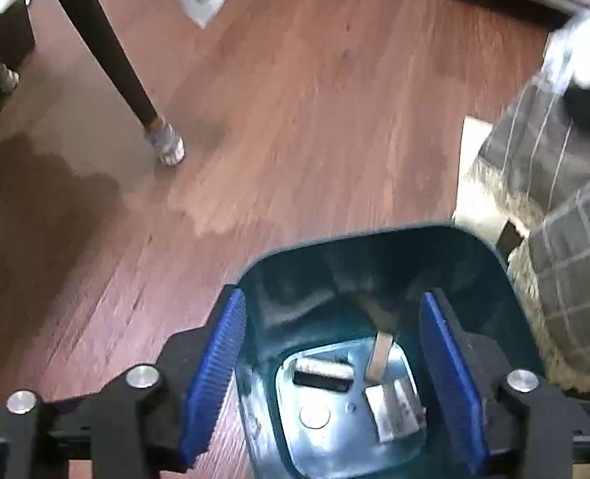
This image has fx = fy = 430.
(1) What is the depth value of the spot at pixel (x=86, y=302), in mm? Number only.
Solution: 595
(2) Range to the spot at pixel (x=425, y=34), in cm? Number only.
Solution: 92.1
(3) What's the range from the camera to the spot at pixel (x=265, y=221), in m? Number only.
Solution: 0.669
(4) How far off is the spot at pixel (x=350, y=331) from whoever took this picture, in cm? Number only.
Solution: 56.1
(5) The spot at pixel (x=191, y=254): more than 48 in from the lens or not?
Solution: No
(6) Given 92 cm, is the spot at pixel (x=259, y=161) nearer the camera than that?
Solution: Yes
